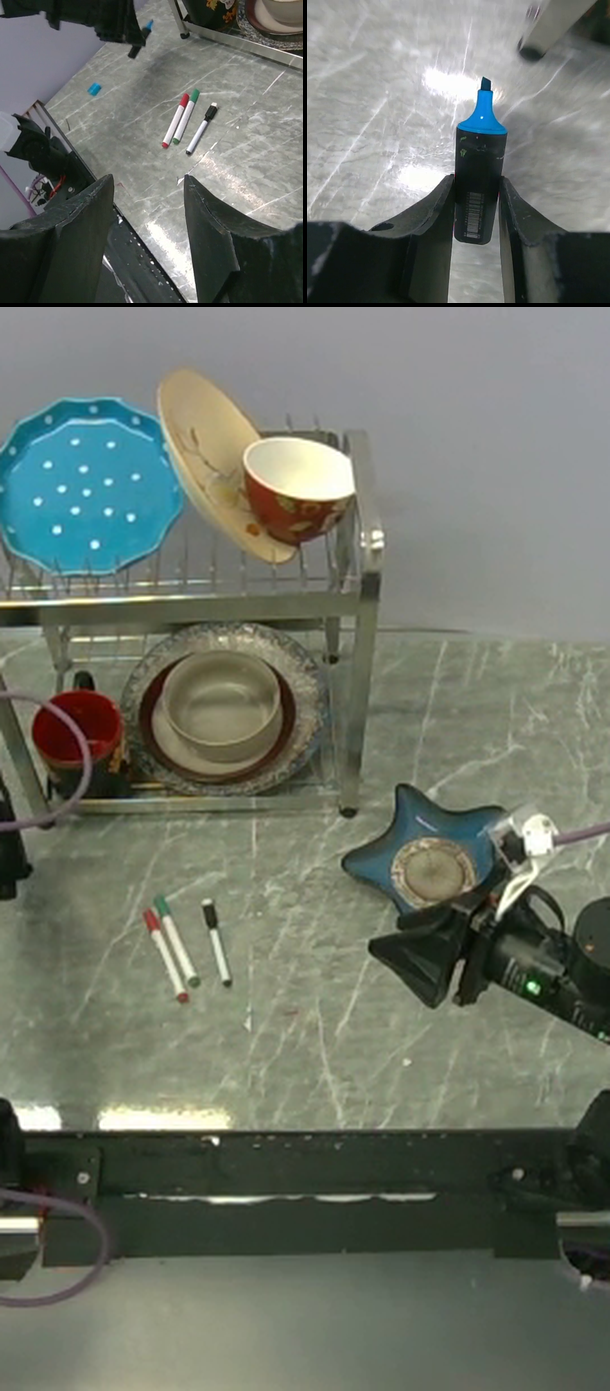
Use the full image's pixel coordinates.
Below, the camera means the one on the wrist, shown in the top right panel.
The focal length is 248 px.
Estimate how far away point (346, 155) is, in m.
0.217
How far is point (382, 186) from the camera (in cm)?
22.2
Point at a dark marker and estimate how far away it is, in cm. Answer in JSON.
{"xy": [479, 189], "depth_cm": 13.8}
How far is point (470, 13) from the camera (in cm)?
20.1
